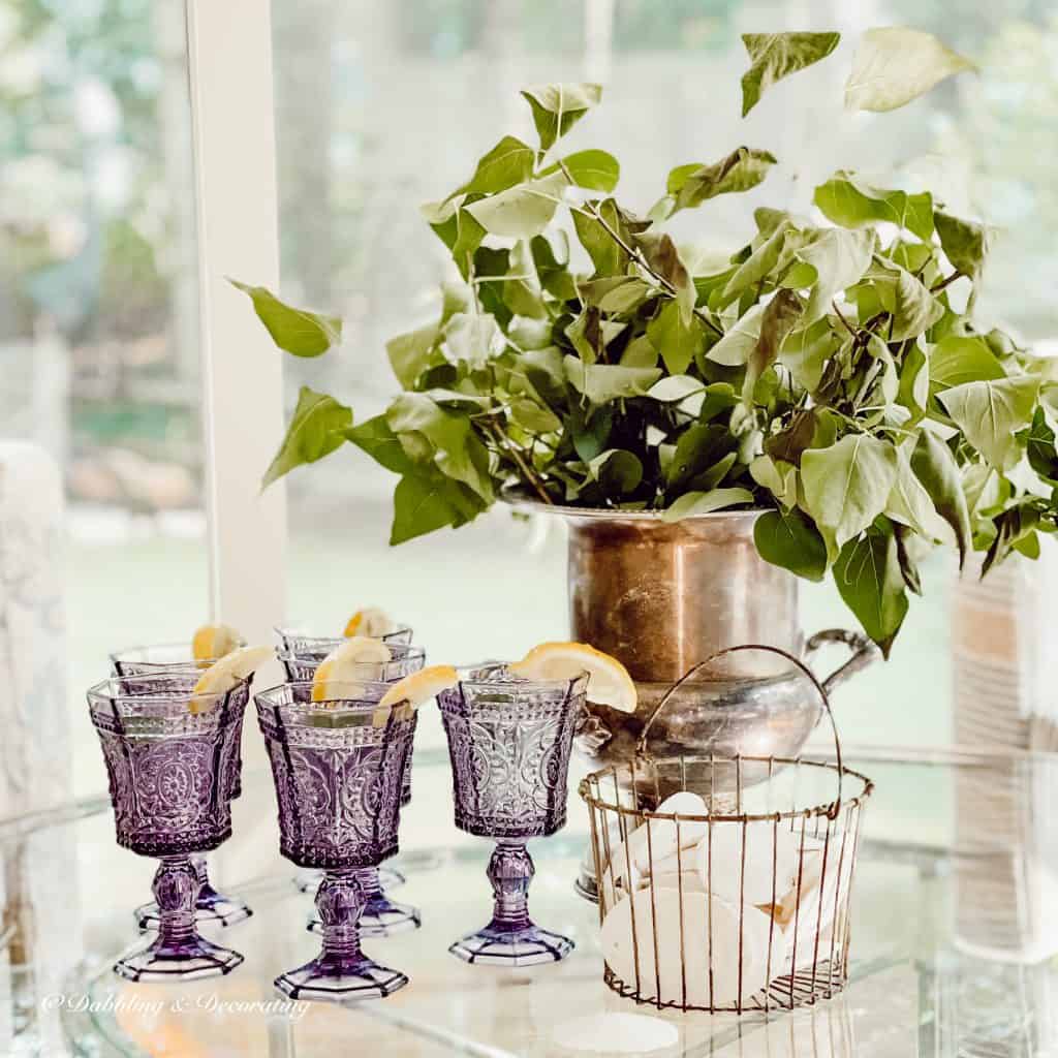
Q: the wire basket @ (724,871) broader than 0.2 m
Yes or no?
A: no
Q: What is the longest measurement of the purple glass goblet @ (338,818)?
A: 0.17 m
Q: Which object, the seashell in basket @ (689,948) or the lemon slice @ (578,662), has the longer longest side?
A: the seashell in basket
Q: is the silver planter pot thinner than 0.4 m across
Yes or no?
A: yes
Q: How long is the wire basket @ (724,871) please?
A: 0.19 m
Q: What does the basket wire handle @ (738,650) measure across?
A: 0.10 m
